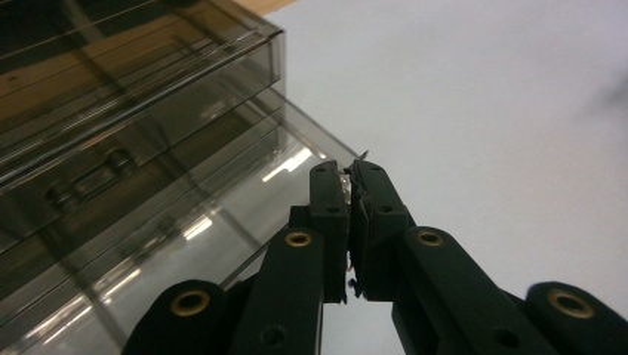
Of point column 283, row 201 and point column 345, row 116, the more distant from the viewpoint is point column 345, row 116.
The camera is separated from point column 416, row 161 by 26.3 cm.
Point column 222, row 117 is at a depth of 18.3 cm.
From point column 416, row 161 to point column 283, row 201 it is 11.4 cm.
